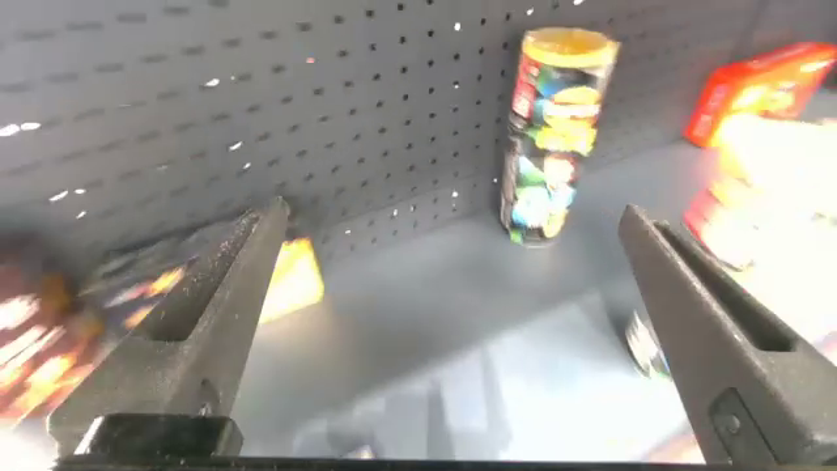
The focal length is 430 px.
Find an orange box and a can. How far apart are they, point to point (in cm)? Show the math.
Orange box: pixel (765, 85), depth: about 55.1 cm
Can: pixel (568, 56), depth: about 32.7 cm
Offset in the image plane: about 34.3 cm
Depth offset = 55.1 - 32.7 = 22.4 cm
Total distance = sqrt(offset in the image plane^2 + depth offset^2) = sqrt(34.3^2 + 22.4^2) = 41.0 cm
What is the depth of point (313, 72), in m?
0.320
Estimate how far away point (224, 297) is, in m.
0.087
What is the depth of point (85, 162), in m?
0.287
